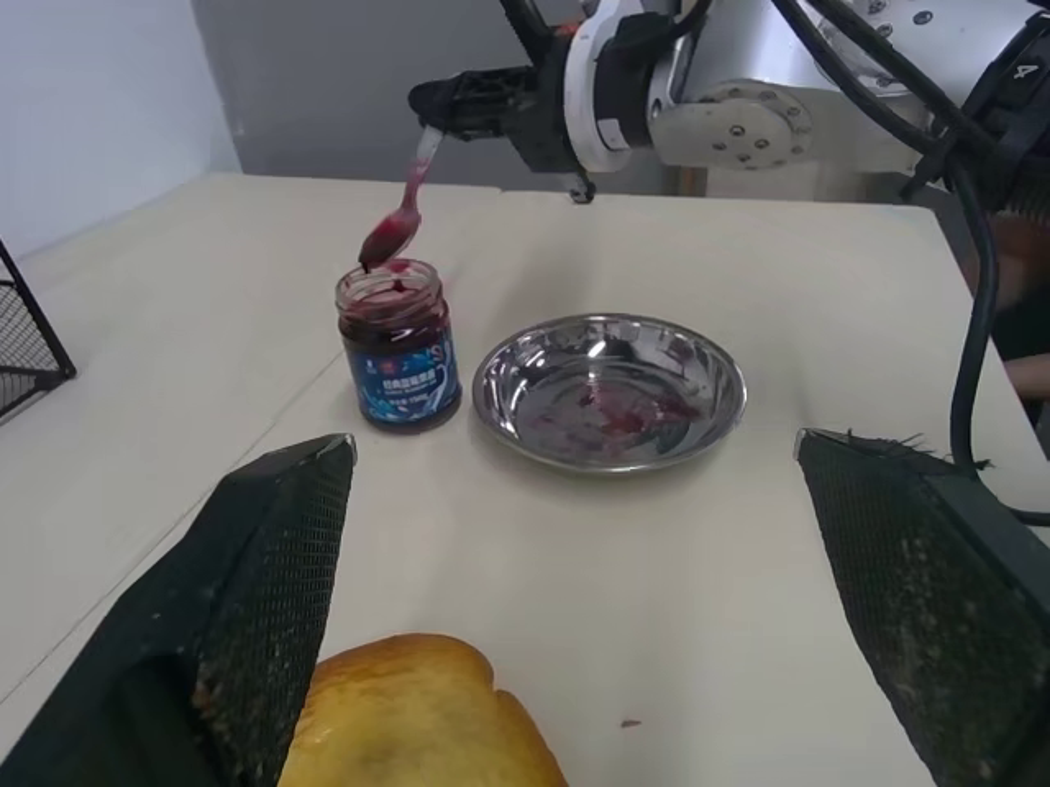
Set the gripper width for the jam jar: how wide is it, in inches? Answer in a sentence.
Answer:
A grasp on the jam jar requires a jaw opening of about 2.0 in.
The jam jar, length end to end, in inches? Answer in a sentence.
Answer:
Tip to tip, the jam jar measures about 3.4 in.
